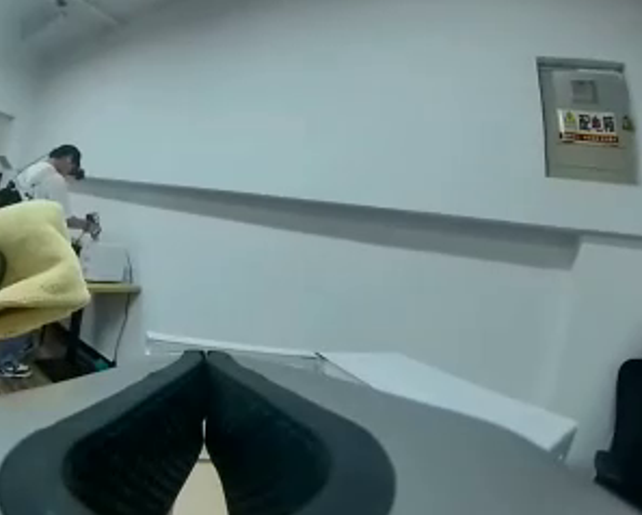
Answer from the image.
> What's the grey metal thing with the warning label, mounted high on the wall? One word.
Cabinet
> What distance separates the spot at pixel column 338, row 230 from the camera? No need to be exact. Answer in a sentence.
The distance between the lens and the spot at pixel column 338, row 230 is 1.7 m.
> Guess how far the cloth at column 14, row 262 is from the lens. No need to be exact. Answer in a sentence.
From the lens, the cloth at column 14, row 262 is about 0.1 m away.
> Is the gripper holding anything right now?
No, nothing can be seen held between the jaws.
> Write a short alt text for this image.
A gripper's dark jaws in a white-walled room, with a yellow cloth and a person working at a table on the left.
